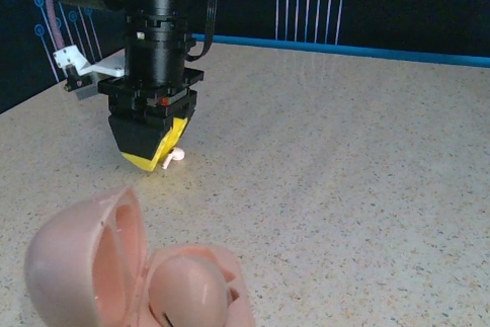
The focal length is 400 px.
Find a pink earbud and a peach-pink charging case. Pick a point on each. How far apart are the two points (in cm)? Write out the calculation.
Pink earbud: pixel (190, 299), depth ≈ 5.8 cm
Peach-pink charging case: pixel (89, 268), depth ≈ 5.3 cm
Offset across the image ≈ 1.5 cm
Depth offset = 5.8 − 5.3 = 0.5 cm
Total distance = √(offset across the image² + depth offset²) = √(1.5² + 0.5²) = 1.6 cm
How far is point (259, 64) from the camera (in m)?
0.62
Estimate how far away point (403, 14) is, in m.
0.59
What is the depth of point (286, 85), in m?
0.56
